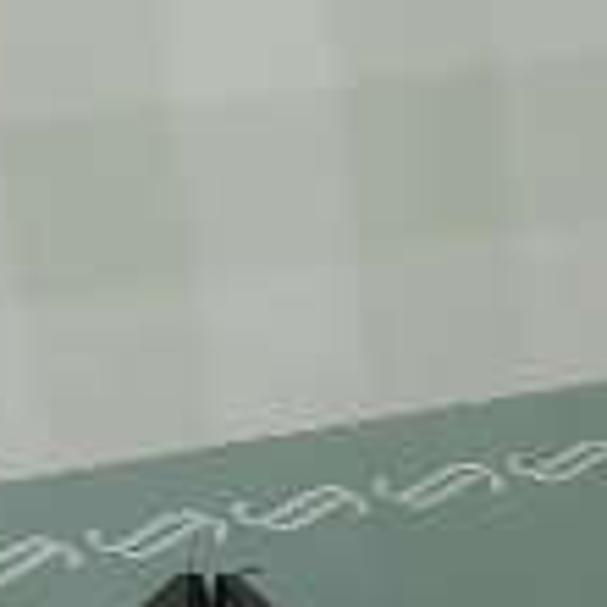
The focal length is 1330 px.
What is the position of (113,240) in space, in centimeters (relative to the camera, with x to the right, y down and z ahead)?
(-4.2, -1.4, 29.2)

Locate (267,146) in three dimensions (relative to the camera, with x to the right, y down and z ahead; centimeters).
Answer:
(-0.8, -3.5, 29.9)

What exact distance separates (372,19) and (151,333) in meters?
0.085

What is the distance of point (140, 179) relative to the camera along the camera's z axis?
292 millimetres

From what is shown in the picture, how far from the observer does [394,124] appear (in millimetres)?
306

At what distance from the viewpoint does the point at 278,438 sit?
1.001 feet

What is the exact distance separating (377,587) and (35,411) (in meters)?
0.092

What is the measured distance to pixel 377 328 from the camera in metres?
0.309

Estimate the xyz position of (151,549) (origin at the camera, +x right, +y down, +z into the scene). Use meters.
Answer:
(-0.035, 0.056, 0.300)

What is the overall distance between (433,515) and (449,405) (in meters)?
0.027

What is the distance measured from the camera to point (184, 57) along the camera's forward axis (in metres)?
0.292

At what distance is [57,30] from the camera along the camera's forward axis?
28.5 cm

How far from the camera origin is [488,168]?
31.2cm

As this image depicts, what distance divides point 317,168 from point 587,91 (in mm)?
67

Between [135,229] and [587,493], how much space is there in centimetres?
12.8

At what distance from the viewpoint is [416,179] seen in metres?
0.308

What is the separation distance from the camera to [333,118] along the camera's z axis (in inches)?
11.88
